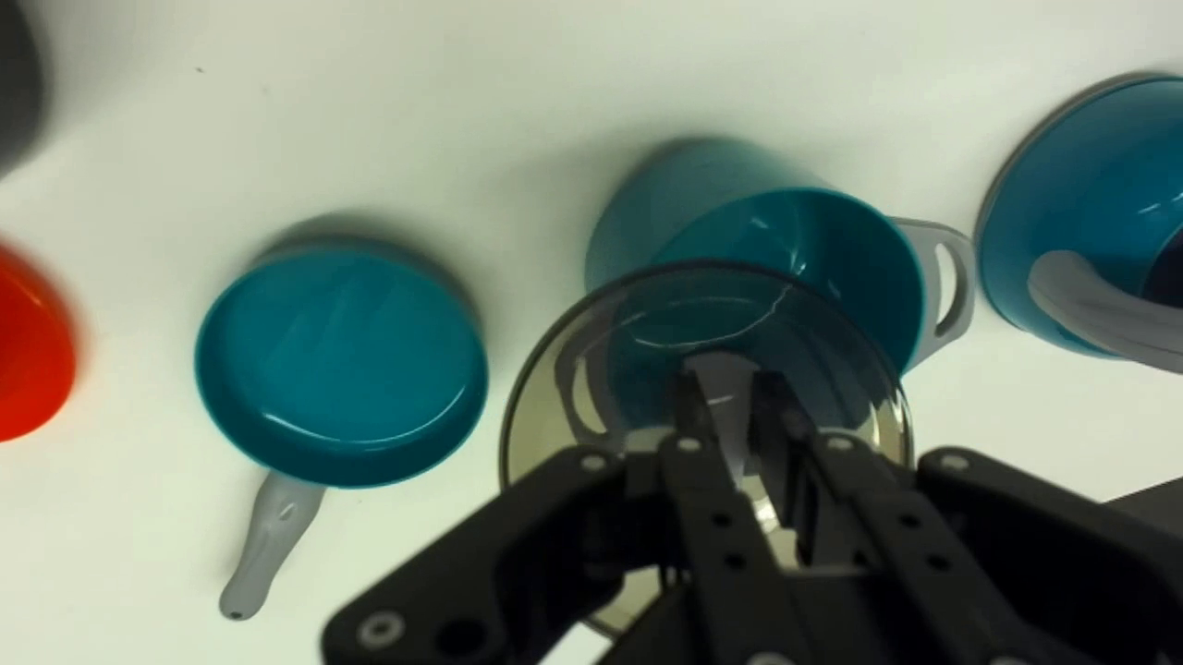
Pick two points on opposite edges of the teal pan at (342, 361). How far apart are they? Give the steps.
True span ~ 10.4 cm
Opposite edges: (216, 299), (370, 487)
Span in the image = sqrt((370 - 216)**2 + (487 - 299)**2) = 243 px
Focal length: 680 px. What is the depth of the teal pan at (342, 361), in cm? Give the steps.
Depth = focal length * true span / span in the image = 680 * 10.4 / 243 = 29.1 cm
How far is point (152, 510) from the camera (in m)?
0.324
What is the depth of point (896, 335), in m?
0.255
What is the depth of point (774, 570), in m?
0.088
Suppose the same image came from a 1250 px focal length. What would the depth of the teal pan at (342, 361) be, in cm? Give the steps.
Depth = focal length * true span / span in the image = 1250 * 10.4 / 243 = 53.5 cm
